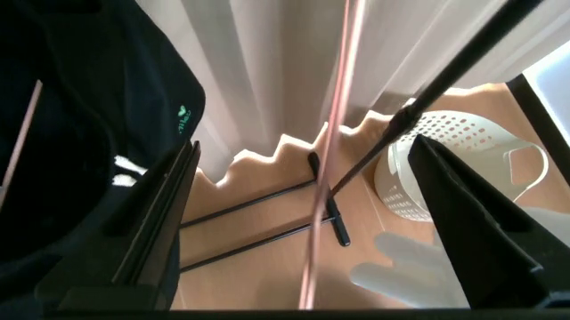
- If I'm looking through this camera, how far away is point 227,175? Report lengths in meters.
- 1.24 metres
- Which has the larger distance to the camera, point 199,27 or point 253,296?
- Point 253,296
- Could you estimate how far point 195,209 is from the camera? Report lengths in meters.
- 1.19 metres
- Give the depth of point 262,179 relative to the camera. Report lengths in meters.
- 1.24 metres
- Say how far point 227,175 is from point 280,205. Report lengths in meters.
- 0.26 metres
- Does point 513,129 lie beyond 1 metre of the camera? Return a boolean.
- True
